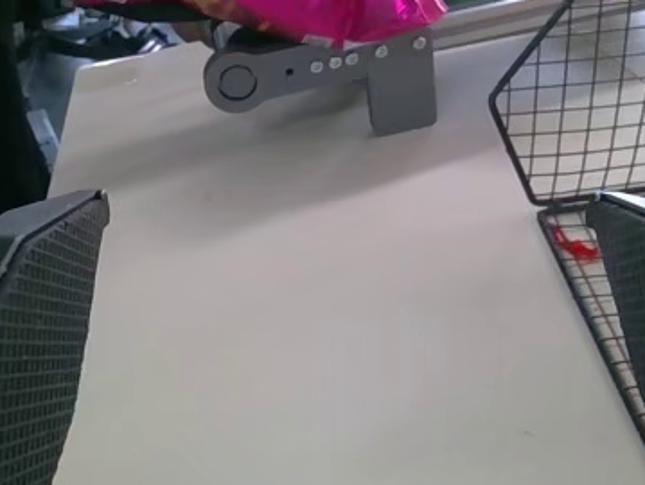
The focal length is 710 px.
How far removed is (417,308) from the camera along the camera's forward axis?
31.9 centimetres

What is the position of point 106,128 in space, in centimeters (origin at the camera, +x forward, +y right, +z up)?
(50.9, -15.9, 8.4)

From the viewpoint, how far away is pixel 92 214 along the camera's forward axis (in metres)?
0.094

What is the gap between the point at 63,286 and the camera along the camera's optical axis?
82 mm

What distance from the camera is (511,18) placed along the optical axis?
45.1 cm

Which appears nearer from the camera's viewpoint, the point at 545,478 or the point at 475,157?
the point at 545,478

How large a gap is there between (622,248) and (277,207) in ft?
1.007

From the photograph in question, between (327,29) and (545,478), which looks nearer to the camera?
(545,478)

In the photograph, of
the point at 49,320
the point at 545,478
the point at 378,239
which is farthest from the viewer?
the point at 378,239

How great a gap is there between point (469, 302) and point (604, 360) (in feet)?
0.193

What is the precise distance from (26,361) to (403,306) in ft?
0.850

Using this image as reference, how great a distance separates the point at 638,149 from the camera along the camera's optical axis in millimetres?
382

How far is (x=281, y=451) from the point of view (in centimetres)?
27.2

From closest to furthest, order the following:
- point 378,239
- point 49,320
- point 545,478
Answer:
point 49,320 → point 545,478 → point 378,239

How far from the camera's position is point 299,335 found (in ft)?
1.038

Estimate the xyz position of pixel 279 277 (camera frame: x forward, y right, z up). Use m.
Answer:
(0.349, -0.021, -0.017)

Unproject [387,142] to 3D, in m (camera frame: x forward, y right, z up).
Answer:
(0.425, 0.039, 0.060)

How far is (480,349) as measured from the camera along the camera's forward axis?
29.6 centimetres

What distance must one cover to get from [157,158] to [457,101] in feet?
0.646

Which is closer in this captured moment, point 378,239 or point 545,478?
point 545,478

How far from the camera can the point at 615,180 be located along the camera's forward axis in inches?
14.44

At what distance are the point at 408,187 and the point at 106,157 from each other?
212 millimetres

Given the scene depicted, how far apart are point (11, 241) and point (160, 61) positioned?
57.7 cm
